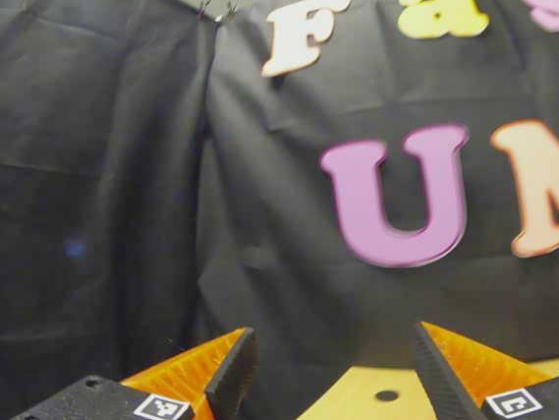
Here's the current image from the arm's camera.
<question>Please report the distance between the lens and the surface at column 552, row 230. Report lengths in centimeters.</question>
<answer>45.7 centimetres</answer>
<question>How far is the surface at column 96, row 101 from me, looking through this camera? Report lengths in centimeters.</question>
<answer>68.9 centimetres</answer>
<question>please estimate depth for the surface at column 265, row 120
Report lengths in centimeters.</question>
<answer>85.9 centimetres</answer>
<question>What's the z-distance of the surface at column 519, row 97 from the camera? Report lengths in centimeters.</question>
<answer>50.4 centimetres</answer>
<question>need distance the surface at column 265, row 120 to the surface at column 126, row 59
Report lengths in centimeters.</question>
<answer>49.4 centimetres</answer>
